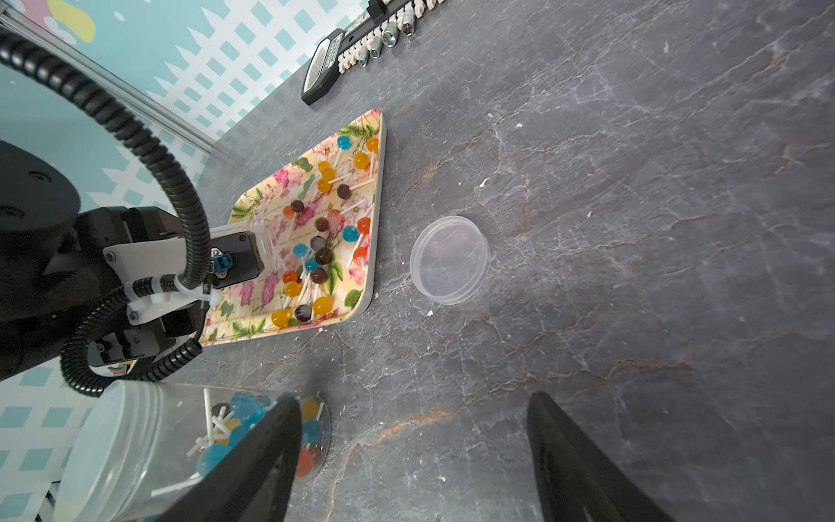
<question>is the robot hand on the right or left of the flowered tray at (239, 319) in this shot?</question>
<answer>Right.</answer>
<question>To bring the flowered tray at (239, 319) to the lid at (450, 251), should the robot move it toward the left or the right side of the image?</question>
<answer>Right.</answer>
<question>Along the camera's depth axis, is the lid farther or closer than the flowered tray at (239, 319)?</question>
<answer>Closer.</answer>
